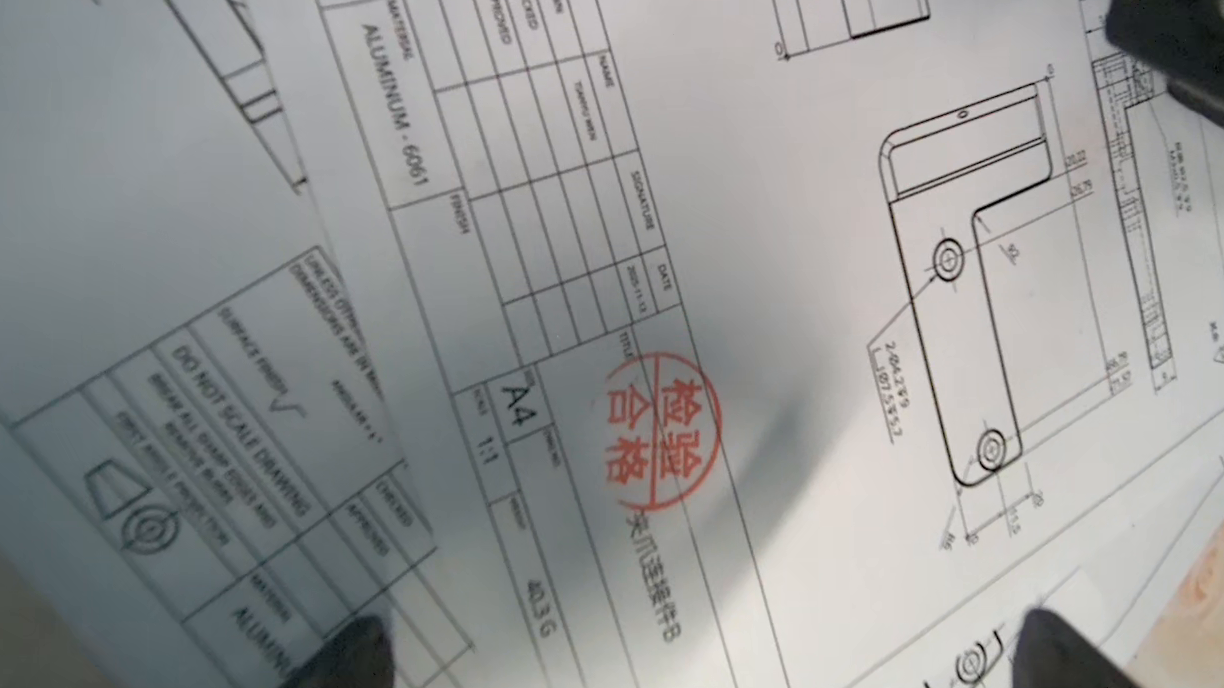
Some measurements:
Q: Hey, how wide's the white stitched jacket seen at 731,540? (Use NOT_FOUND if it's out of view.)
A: NOT_FOUND
